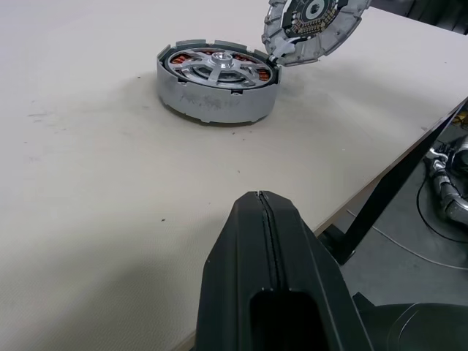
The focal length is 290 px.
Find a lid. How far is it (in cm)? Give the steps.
Position in the image: (304, 29)
Edges: (264, 33), (351, 33)
Span in the image = 351 - 264 = 87 px
Actual span ≈ 6.4 cm
Distance from the camera = focal length * actual span / span in the image = 290 * 6.4 / 87 = 21.3 cm
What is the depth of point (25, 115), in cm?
17.1
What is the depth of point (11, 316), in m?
0.093
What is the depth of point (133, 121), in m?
0.184
